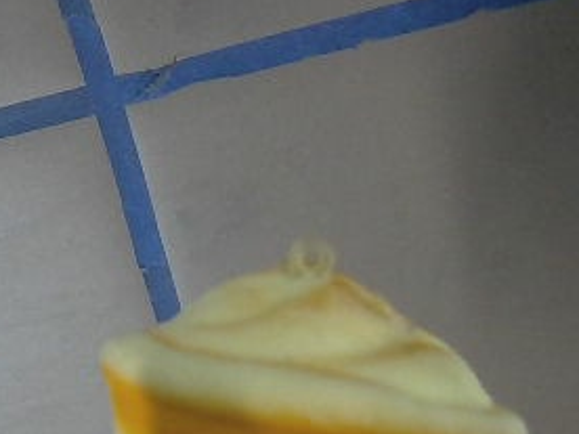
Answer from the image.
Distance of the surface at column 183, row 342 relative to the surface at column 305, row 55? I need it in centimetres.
About 21.1 cm apart.

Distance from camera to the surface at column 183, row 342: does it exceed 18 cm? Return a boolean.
false

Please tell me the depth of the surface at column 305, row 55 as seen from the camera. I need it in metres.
About 0.322 m from the camera.

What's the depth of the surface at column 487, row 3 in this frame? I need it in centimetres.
I'd say 31.9 cm.

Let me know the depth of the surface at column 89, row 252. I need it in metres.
The surface at column 89, row 252 sits about 0.341 m away.

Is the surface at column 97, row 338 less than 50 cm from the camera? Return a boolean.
true

